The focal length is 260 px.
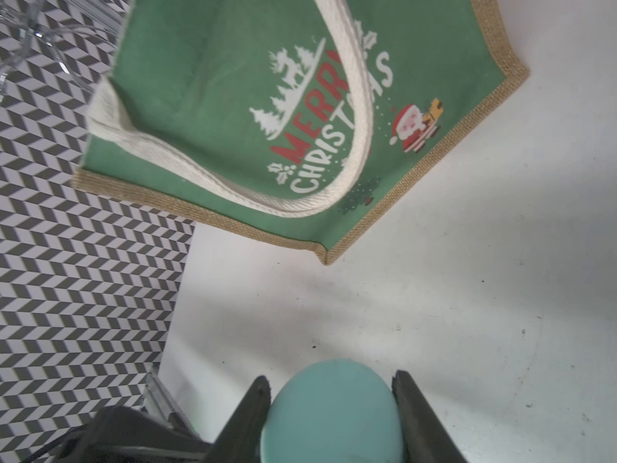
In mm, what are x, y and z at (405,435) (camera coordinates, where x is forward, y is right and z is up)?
(65, 25, -50)

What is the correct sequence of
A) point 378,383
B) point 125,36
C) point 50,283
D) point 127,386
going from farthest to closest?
1. point 127,386
2. point 50,283
3. point 125,36
4. point 378,383

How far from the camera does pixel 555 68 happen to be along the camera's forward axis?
0.210 m

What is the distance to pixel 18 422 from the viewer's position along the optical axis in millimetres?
521

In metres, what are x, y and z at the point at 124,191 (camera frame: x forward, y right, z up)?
(0.168, -0.118, 0.024)

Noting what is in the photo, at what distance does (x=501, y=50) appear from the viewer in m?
0.214

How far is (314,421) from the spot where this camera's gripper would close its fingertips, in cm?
2.2

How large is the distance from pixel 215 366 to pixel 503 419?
417mm

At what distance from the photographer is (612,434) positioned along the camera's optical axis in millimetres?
137

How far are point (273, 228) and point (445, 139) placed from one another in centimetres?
18.9

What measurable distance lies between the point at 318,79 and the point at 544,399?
23.8 centimetres

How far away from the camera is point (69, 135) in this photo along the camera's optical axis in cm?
56.8

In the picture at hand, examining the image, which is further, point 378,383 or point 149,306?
point 149,306

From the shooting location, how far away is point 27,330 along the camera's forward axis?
527 millimetres

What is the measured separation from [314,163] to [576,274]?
19.1 centimetres

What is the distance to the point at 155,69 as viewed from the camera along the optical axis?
0.127m

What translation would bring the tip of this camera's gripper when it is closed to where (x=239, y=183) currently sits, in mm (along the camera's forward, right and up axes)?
(94, -55, 86)

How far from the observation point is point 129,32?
4.54 inches

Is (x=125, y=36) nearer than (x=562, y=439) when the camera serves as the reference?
Yes

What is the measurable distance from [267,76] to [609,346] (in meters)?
0.249

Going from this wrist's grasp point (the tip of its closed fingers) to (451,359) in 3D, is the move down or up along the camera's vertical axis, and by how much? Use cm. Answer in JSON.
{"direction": "down", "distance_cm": 4.1}

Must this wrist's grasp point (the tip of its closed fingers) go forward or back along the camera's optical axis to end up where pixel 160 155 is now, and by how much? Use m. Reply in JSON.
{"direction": "forward", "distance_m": 0.056}

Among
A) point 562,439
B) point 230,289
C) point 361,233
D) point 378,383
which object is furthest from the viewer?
point 230,289

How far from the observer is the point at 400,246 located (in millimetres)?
262

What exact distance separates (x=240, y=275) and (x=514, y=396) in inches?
15.68

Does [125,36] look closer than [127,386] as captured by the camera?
Yes

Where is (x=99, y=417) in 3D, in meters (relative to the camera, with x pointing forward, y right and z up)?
(0.153, -0.126, -0.104)
